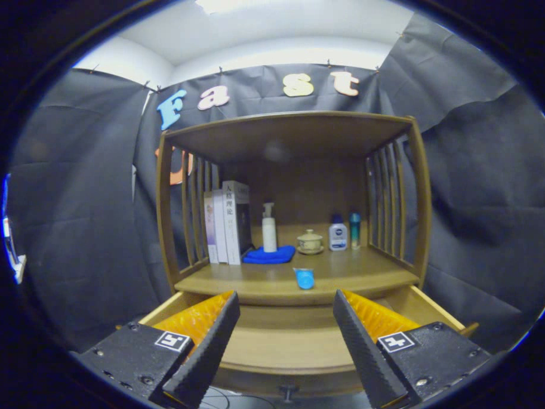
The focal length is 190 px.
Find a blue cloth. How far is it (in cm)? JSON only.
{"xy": [257, 257], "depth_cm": 54.4}
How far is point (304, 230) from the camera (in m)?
0.669
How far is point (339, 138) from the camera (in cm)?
46.2
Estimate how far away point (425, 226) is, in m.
0.310
